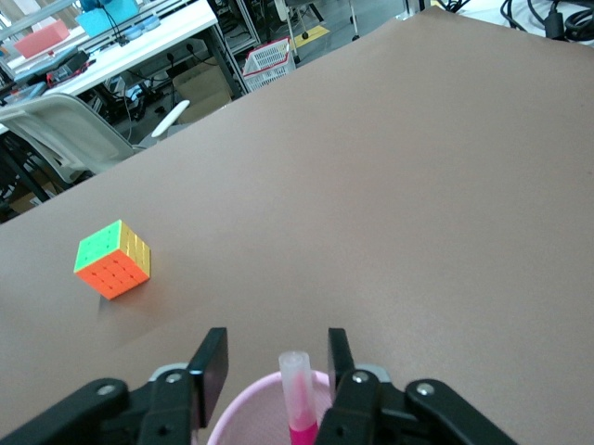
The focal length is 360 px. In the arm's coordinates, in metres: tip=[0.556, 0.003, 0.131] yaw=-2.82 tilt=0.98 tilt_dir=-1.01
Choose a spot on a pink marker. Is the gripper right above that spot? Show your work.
Pink marker: pixel (295, 370)
Spot straight below the gripper: (287, 374)
Error right in the image ≈ 0.003 m
Error up in the image ≈ 0.001 m
Image right, in the arm's axes = (cos(yaw), sin(yaw)) = (cos(-2.82), sin(-2.82)) = (-0.949, -0.316)
Image up, in the arm's axes = (-sin(yaw), cos(yaw)) = (0.316, -0.949)
Move = error right * image right + error up * image up = 0.003 * (-0.949, -0.316) + 0.001 * (0.316, -0.949) = (-0.003, -0.002) m
New position = tip + move = (0.556, 0.003) + (-0.003, -0.002) = (0.553, 0.001) m
Length of the move = sqrt((-0.003)^2 + (-0.002)^2) = 0.004 m
Lined up (within 0.02 m)? 0.004 < 0.02, so yes
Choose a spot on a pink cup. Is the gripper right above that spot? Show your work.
Pink cup: pixel (254, 419)
Spot straight below the gripper: (287, 374)
Error right in the image ≈ -0.035 m
Error up in the image ≈ -0.003 m
Image right, in the arm's axes = (cos(yaw), sin(yaw)) = (cos(-2.82), sin(-2.82)) = (-0.949, -0.316)
Image up, in the arm's axes = (-sin(yaw), cos(yaw)) = (0.316, -0.949)
Move = error right * image right + error up * image up = -0.035 * (-0.949, -0.316) + (-0.003) * (0.316, -0.949) = (0.032, 0.014) m
New position = tip + move = (0.556, 0.003) + (0.032, 0.014) = (0.588, 0.017) m
Length of the move = sqrt(0.032^2 + 0.014^2) = 0.035 m
Lined up (within 0.02 m)? 0.035 >= 0.02, so no
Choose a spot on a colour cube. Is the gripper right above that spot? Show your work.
Colour cube: pixel (112, 257)
Spot straight below the gripper: (287, 374)
Error right in the image ≈ -0.238 m
Error up in the image ≈ 0.203 m
Image right, in the arm's axes = (cos(yaw), sin(yaw)) = (cos(-2.82), sin(-2.82)) = (-0.949, -0.316)
Image up, in the arm's axes = (-sin(yaw), cos(yaw)) = (0.316, -0.949)
Move = error right * image right + error up * image up = -0.238 * (-0.949, -0.316) + 0.203 * (0.316, -0.949) = (0.290, -0.117) m
New position = tip + move = (0.556, 0.003) + (0.290, -0.117) = (0.846, -0.114) m
Length of the move = sqrt(0.290^2 + (-0.117)^2) = 0.313 m
Lined up (within 0.02 m)? 0.313 >= 0.02, so no
